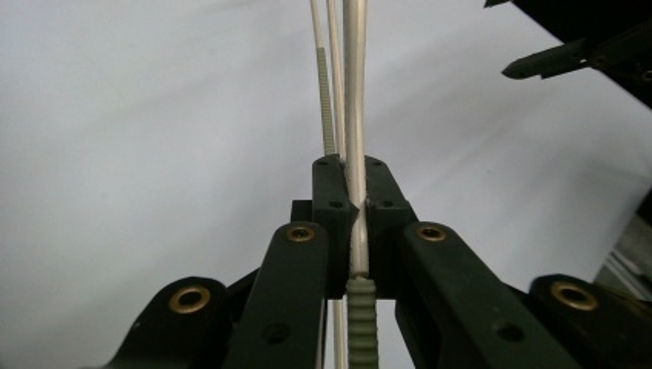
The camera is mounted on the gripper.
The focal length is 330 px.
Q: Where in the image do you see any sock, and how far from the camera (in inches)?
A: I don't see any sock in this image.
Q: Locate a cream bar and estimate the distance from the camera (inches).
A: (x=354, y=116), 3.6 inches
Q: The spot at pixel (x=269, y=26) and the spot at pixel (x=377, y=266): which of them is farther from the lens? Answer in a sentence.
A: My answer is the spot at pixel (x=269, y=26).
